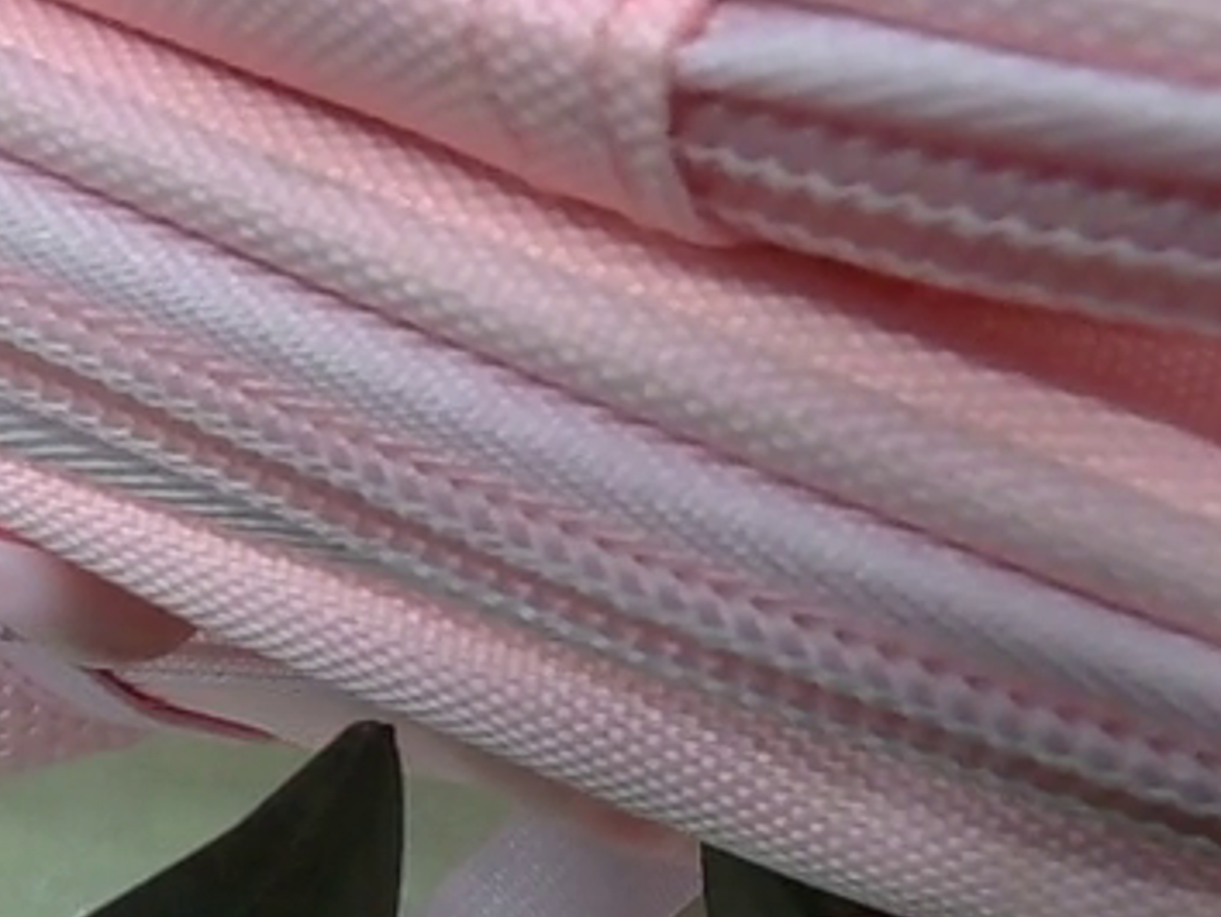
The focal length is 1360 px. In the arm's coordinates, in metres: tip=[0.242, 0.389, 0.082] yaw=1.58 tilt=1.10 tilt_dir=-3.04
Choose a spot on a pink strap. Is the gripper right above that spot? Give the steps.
Pink strap: pixel (553, 901)
Spot straight below the gripper: (549, 756)
Error right in the picture ≈ -0.008 m
Error up in the picture ≈ -0.016 m
Picture right, in the arm's axes = (cos(yaw), sin(yaw)) = (cos(1.58), sin(1.58)) = (-0.009, 1.000)
Picture up, in the arm's axes = (-sin(yaw), cos(yaw)) = (-1.000, -0.009)
Move = error right × picture right + error up × picture up = -0.008 × (-0.009, 1.000) + (-0.016) × (-1.000, -0.009) = (0.016, -0.008) m
Target = tip + move = (0.242, 0.389) + (0.016, -0.008) = (0.258, 0.381) m
Distance to move = √(0.016² + (-0.008)²) = 0.018 m
Lined up (within 0.02 m)? 0.018 < 0.02, so yes
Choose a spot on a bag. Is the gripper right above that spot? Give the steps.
Bag: pixel (884, 311)
Spot straight below the gripper: (549, 756)
Error right in the picture ≈ 0.033 m
Error up in the picture ≈ 0.014 m
Picture right, in the arm's axes = (cos(yaw), sin(yaw)) = (cos(1.58), sin(1.58)) = (-0.009, 1.000)
Picture up, in the arm's axes = (-sin(yaw), cos(yaw)) = (-1.000, -0.009)
Move = error right × picture right + error up × picture up = 0.033 × (-0.009, 1.000) + 0.014 × (-1.000, -0.009) = (-0.014, 0.033) m
Target = tip + move = (0.242, 0.389) + (-0.014, 0.033) = (0.228, 0.422) m
Distance to move = √((-0.014)² + 0.033²) = 0.036 m
Lined up (within 0.02 m)? 0.036 ≥ 0.02, so no
